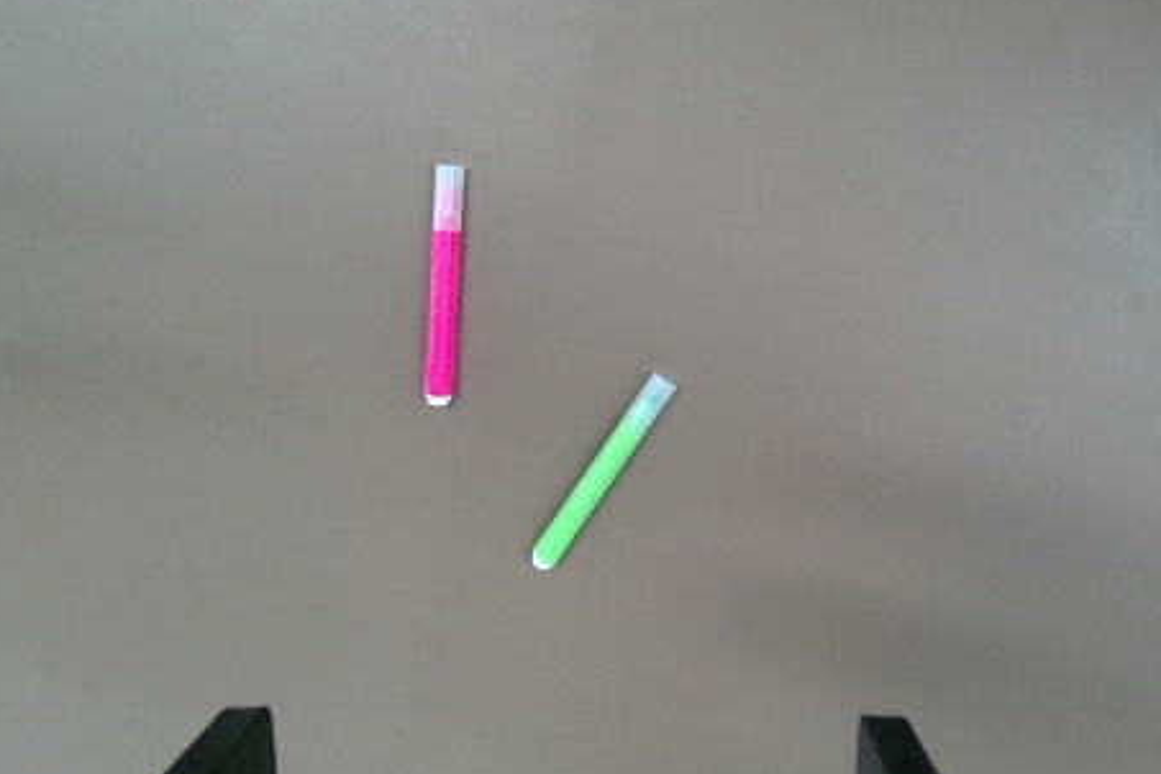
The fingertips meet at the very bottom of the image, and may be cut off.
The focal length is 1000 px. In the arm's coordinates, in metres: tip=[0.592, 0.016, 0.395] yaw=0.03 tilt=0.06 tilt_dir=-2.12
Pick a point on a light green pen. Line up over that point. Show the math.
Light green pen: pixel (644, 411)
Where the gripper would land: (640, 364)
Offset right in the image ≈ 0.002 m
Offset up in the image ≈ -0.026 m
Image right, in the arm's axes = (cos(yaw), sin(yaw)) = (cos(0.03), sin(0.03)) = (1.000, 0.030)
Image up, in the arm's axes = (-sin(yaw), cos(yaw)) = (-0.030, 1.000)
Move = offset right × image right + offset up × image up = 0.002 × (1.000, 0.030) + (-0.026) × (-0.030, 1.000) = (0.003, -0.026) m
New position = tip + move = (0.592, 0.016) + (0.003, -0.026) = (0.595, -0.010) m
Length of the move = √(0.003² + (-0.026)²) = 0.026 m
Lined up already (within 0.02 m)? 0.026 ≥ 0.02, so no
